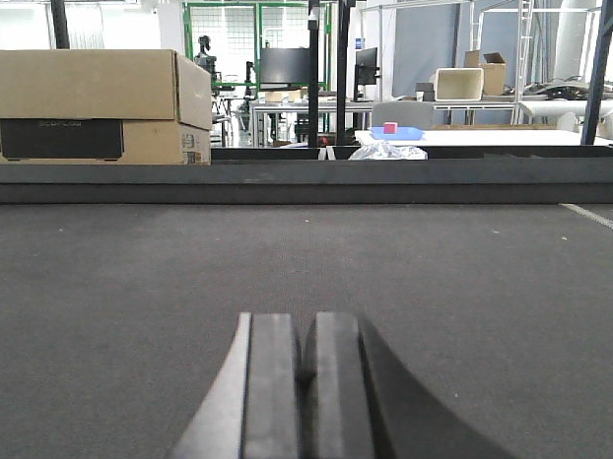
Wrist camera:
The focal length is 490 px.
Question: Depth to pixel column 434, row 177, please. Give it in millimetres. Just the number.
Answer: 908

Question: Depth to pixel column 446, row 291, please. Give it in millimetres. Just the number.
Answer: 568

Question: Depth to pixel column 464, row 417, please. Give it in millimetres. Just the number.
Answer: 377

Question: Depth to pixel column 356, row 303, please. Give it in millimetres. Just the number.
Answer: 538

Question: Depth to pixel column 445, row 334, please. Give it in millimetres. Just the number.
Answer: 475

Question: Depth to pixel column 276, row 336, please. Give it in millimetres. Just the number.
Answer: 102

